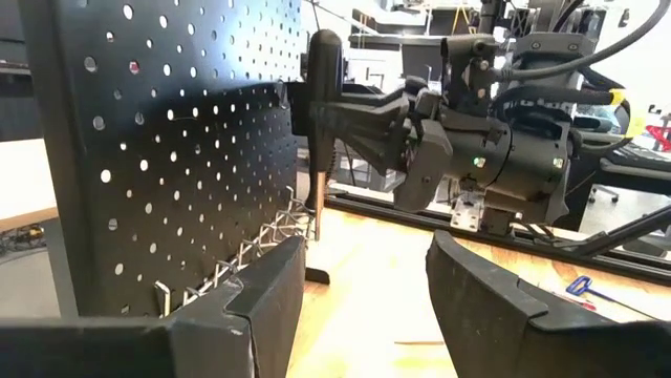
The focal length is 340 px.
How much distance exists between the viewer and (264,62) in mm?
309

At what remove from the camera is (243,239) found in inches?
12.07

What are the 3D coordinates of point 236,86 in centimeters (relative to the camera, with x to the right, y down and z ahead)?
(-8.2, -8.5, 27.2)

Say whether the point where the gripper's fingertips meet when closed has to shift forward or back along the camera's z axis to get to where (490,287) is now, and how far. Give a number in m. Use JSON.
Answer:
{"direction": "back", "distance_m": 0.039}

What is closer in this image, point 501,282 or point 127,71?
point 501,282

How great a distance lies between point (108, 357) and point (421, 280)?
0.50 m

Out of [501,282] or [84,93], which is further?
[84,93]

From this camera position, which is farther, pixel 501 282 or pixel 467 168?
pixel 467 168

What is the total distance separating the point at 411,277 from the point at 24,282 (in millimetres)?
2057

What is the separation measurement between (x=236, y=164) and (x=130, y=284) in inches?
4.89

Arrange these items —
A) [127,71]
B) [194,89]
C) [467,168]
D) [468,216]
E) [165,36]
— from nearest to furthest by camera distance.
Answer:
[127,71]
[165,36]
[194,89]
[467,168]
[468,216]

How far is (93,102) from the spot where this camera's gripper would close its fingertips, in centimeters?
14.6

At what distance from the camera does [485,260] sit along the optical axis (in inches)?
3.39

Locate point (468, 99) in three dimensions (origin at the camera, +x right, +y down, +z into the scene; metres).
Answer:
(0.095, -0.068, 0.249)

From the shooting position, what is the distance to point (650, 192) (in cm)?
96.8

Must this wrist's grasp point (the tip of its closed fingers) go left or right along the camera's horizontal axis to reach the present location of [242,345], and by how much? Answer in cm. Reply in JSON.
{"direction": "left", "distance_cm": 2.5}

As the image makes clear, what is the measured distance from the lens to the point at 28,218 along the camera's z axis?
66.2 cm

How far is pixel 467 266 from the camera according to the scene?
0.268ft

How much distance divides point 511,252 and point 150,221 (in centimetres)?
59.6

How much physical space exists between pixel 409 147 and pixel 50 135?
0.20 m

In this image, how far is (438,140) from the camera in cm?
20.2

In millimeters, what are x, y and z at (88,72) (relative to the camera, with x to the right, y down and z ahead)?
(-113, -54, 152)

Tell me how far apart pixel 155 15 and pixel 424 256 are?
50.2 cm

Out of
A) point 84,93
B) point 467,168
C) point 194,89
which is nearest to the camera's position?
point 84,93

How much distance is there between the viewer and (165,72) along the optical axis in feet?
0.65

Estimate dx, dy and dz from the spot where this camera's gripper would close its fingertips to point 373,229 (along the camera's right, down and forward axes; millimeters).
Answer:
(59, 53, 552)

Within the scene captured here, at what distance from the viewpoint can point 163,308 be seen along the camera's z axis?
21.7 cm
